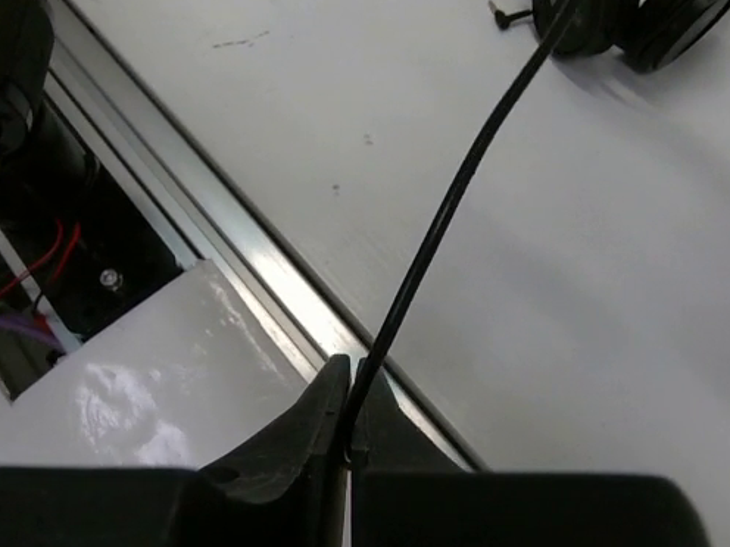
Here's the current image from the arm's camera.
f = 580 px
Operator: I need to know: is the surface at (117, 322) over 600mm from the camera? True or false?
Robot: false
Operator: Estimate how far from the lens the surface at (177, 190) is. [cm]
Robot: ~36.6cm
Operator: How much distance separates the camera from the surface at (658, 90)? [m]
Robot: ~0.380m
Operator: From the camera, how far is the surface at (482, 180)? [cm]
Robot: ~35.5cm
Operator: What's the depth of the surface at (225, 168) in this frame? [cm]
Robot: ~36.6cm
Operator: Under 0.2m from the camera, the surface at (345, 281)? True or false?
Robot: false
